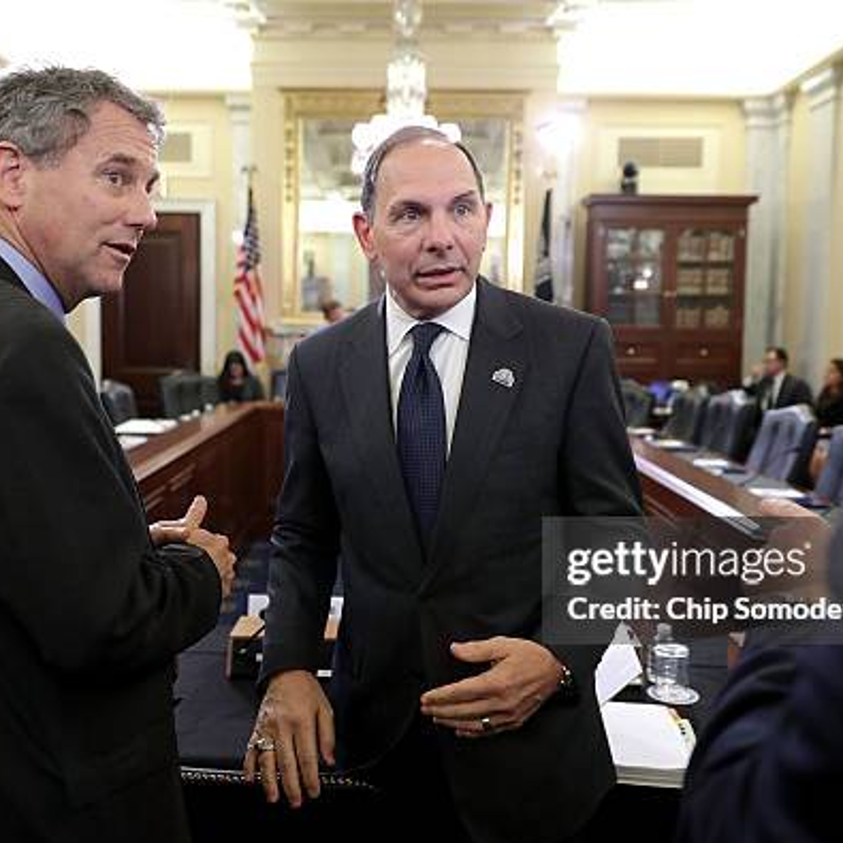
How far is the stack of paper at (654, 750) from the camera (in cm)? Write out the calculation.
Opposite edges: (606, 736), (695, 736)
Real size ≈ 14.7 cm
Apparent size = 695 - 606 = 89 px
Focal length ≈ 1020 px
Distance = focal length · real size / apparent size = 1020 · 14.7 / 89 = 168.5 cm
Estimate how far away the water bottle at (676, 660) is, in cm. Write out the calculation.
Opposite edges: (667, 624), (666, 705)
Real size ≈ 15.8 cm
Apparent size = √((667 - 666)² + (705 - 624)²) = 81 px
Distance = focal length · real size / apparent size = 1020 · 15.8 / 81 = 199.0 cm
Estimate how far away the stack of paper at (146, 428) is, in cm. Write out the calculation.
Opposite edges: (116, 427), (175, 427)
Real size ≈ 38.7 cm
Apparent size = 175 - 116 = 59 px
Distance = focal length · real size / apparent size = 1020 · 38.7 / 59 = 669.1 cm
